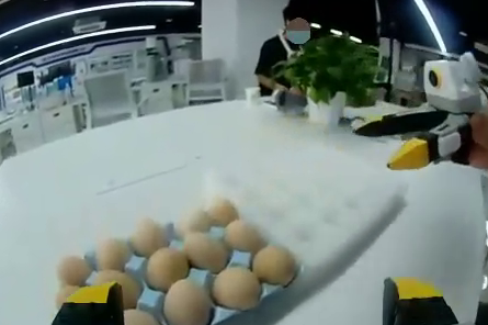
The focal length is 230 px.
Advising a photographer using on-camera flash on two matching objects: which risks being overexposed, the pale tan egg near 208,254 or the plant?
Answer:
the pale tan egg
To tow the egg tray near 151,298 closer to the centre of the photo, which side of it should the rope be tied to, left or right?
Answer:
right
Claim one: the plant sits left of the pale tan egg near 208,254. Claim two: the plant sits right of the pale tan egg near 208,254. Which claim is false, the second claim or the first claim?
Answer:
the first claim
To grab the pale tan egg near 208,254 from the side while staying clear of the plant, approach from its right or left side, camera's view?
Answer:
left
Does the pale tan egg near 208,254 fall short of being as far from the camera as the plant?
Answer:
yes
